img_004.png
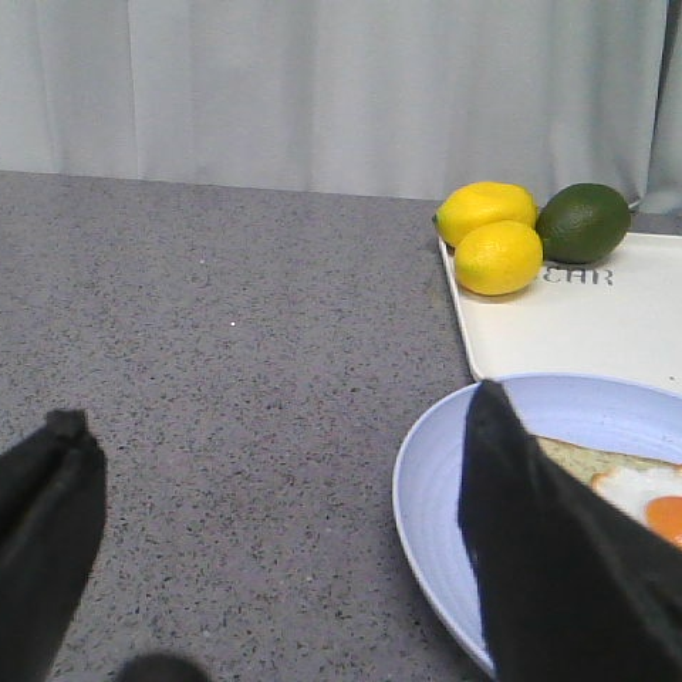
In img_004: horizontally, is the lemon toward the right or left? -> right
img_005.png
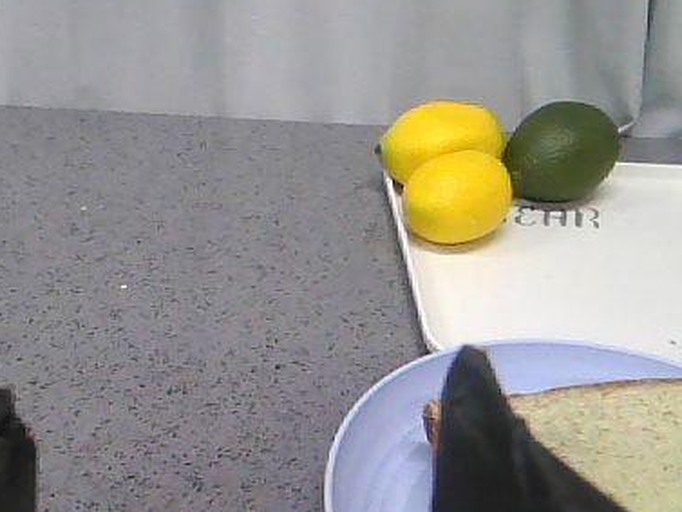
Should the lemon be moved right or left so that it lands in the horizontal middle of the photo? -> left
